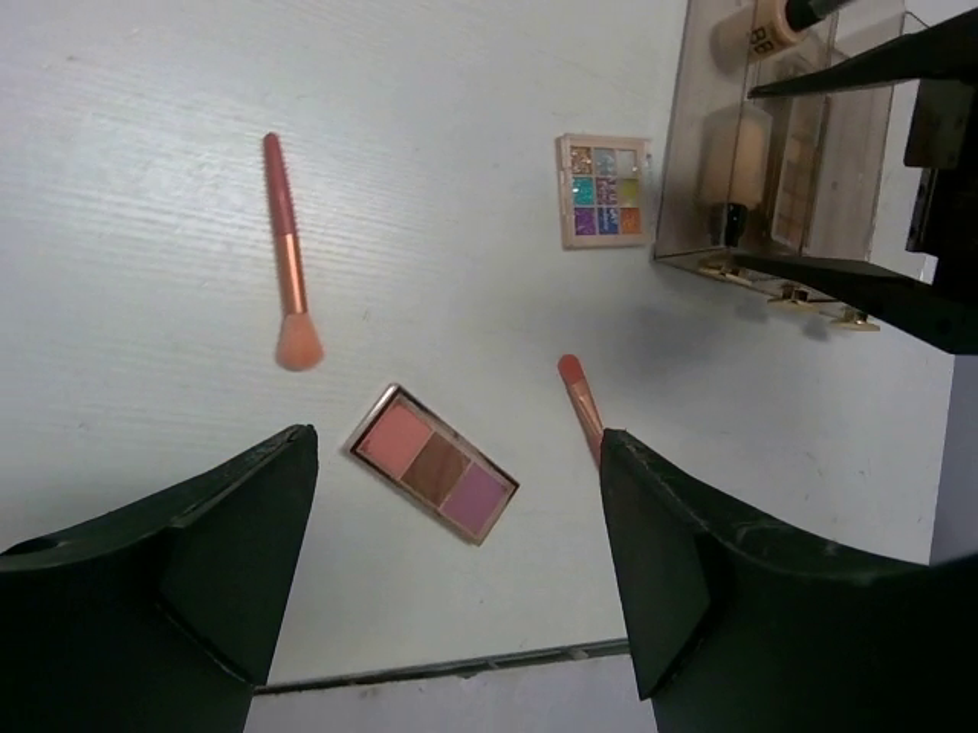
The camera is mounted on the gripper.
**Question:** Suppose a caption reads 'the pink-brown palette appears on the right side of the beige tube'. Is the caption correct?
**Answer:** no

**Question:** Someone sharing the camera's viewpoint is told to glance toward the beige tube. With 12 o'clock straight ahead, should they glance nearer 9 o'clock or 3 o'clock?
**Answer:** 3 o'clock

